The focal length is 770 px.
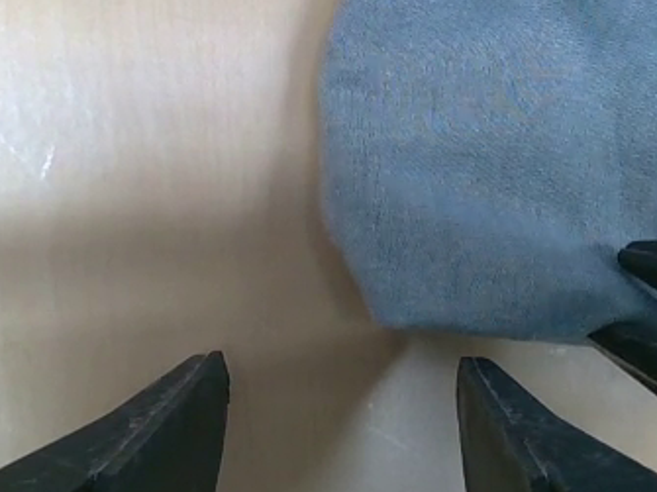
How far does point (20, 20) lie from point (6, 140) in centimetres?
2.1

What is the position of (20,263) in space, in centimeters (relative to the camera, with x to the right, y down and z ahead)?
(-5.6, 0.3, 14.3)

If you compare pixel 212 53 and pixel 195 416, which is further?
pixel 212 53

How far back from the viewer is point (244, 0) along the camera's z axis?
0.15 m

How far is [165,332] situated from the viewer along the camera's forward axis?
0.496 ft

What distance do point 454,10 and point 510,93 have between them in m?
0.02

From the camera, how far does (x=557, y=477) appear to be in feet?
0.27

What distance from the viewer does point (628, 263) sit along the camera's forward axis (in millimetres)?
149

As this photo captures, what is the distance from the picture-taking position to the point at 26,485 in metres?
0.09

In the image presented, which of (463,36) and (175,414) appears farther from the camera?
(463,36)

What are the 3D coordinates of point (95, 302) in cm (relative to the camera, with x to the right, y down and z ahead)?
(-4.4, 1.1, 14.7)

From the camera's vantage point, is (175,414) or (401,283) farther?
(401,283)

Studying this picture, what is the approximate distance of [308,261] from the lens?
0.521 feet

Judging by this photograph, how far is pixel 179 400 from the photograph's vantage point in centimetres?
12.1

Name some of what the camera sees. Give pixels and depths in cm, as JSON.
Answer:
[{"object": "shirt", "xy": [620, 63], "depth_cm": 15.2}]

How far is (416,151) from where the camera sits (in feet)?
0.47

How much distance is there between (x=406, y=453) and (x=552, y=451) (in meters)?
0.08

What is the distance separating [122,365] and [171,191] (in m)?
0.04
